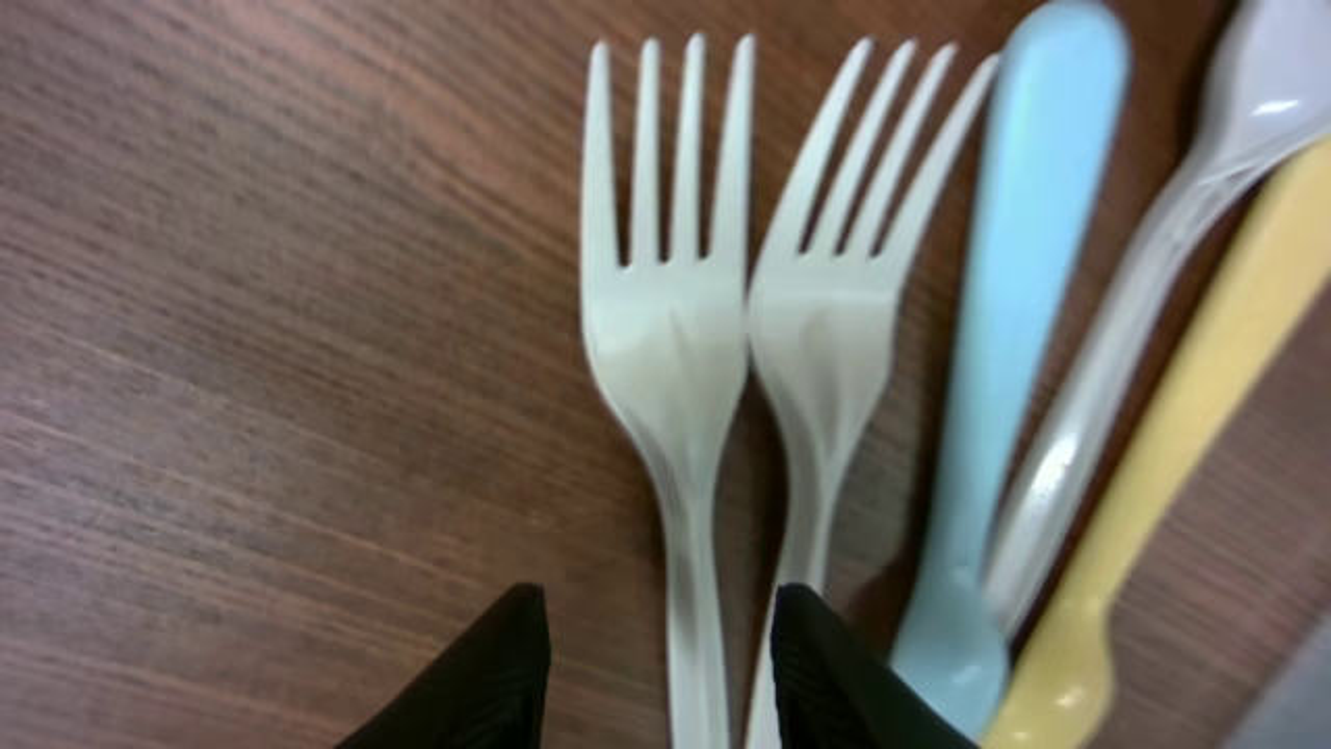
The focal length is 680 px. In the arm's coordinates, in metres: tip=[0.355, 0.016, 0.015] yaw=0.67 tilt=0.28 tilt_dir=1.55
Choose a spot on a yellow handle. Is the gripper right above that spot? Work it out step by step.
Yellow handle: pixel (1273, 273)
Going straight down, the gripper lands at: (634, 525)
Error right in the picture ~ 0.119 m
Error up in the picture ~ 0.046 m
Picture right, in the arm's axes = (cos(yaw), sin(yaw)) = (cos(0.67), sin(0.67)) = (0.784, 0.621)
Picture up, in the arm's axes = (-sin(yaw), cos(yaw)) = (-0.621, 0.784)
Move = error right * picture right + error up * picture up = 0.119 * (0.784, 0.621) + 0.046 * (-0.621, 0.784) = (0.065, 0.110) m
Target = tip + move = (0.355, 0.016) + (0.065, 0.110) = (0.420, 0.126) m
Distance to move = sqrt(0.065**2 + 0.110**2) = 0.128 m
Lined up (within 0.02 m)? 0.128 >= 0.02, so no
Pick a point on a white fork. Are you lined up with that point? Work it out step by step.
White fork: pixel (824, 294)
Going straight down, the gripper lands at: (634, 525)
Error right in the picture ~ 0.032 m
Error up in the picture ~ 0.042 m
Picture right, in the arm's axes = (cos(yaw), sin(yaw)) = (cos(0.67), sin(0.67)) = (0.784, 0.621)
Picture up, in the arm's axes = (-sin(yaw), cos(yaw)) = (-0.621, 0.784)
Move = error right * picture right + error up * picture up = 0.032 * (0.784, 0.621) + 0.042 * (-0.621, 0.784) = (-0.001, 0.053) m
Target = tip + move = (0.355, 0.016) + (-0.001, 0.053) = (0.354, 0.069) m
Distance to move = sqrt((-0.001)**2 + 0.053**2) = 0.053 m
Lined up (within 0.02 m)? 0.053 >= 0.02, so no
